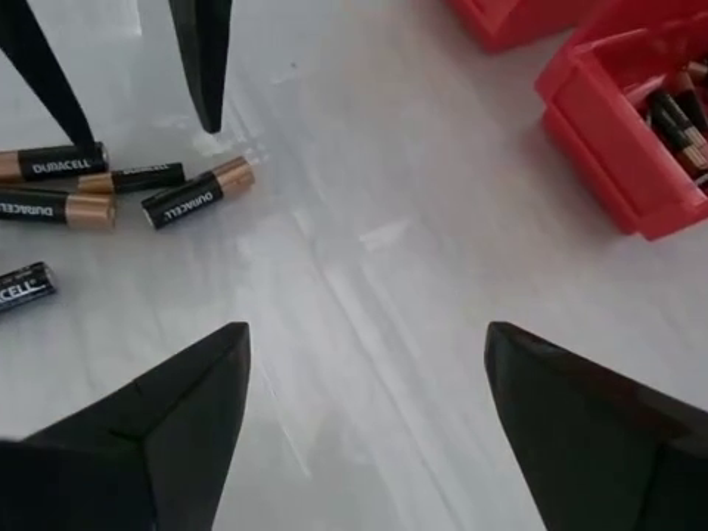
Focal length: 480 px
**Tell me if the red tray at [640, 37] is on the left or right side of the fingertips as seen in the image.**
right

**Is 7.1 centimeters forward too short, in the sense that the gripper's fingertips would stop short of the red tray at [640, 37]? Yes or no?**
yes

